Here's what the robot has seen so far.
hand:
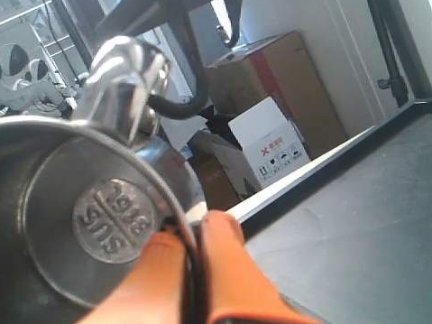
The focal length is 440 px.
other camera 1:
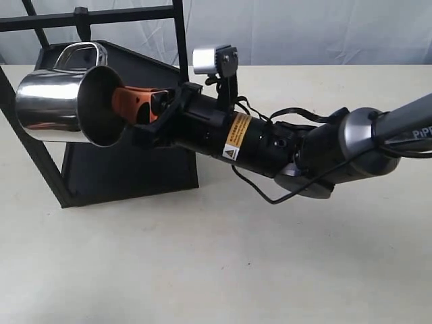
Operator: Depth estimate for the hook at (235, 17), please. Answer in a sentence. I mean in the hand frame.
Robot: It's about 31cm away.
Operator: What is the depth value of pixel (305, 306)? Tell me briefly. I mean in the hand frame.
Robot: Somewhere near 22cm.
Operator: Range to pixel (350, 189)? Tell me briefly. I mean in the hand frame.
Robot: 31cm.
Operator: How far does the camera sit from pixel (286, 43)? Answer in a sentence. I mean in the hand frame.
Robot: Pixel (286, 43) sits about 176cm away.
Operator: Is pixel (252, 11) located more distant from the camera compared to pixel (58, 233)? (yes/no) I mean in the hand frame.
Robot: yes
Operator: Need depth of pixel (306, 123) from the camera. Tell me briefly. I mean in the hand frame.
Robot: 181cm, roughly.
